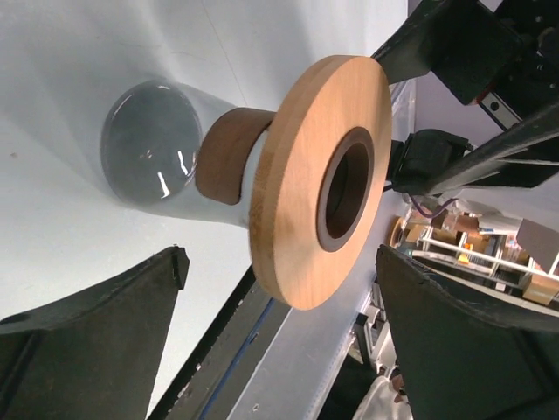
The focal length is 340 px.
What's the z-distance of point x=155, y=341 from the camera? That's 118 millimetres.
distance camera point x=281, y=320 477 millimetres from the camera.
Say the depth of point x=502, y=393. Estimated at 67 millimetres.
I want to know how far point x=403, y=71 is from the camera. About 223 millimetres.
